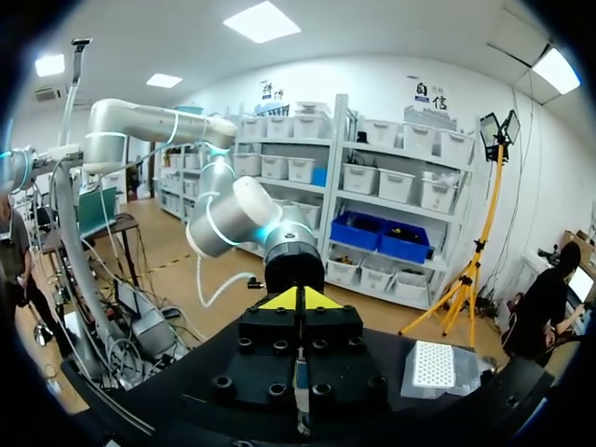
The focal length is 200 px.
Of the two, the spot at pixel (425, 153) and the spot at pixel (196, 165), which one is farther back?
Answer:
I think the spot at pixel (196, 165).
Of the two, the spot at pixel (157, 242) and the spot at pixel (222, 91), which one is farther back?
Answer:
I think the spot at pixel (222, 91).
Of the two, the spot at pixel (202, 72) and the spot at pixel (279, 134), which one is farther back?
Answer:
I think the spot at pixel (202, 72).
